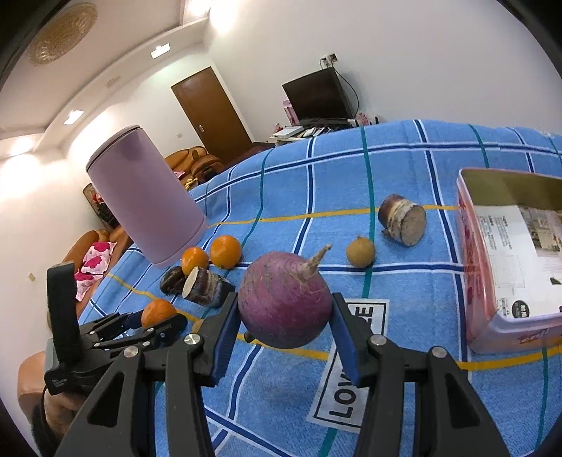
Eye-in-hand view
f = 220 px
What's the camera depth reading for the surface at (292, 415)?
4.1 in.
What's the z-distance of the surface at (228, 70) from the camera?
108.8 in.
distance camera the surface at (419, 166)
7.9 in.
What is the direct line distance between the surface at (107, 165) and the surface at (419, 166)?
16.1 in.
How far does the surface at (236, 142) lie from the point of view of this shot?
159.2 in.
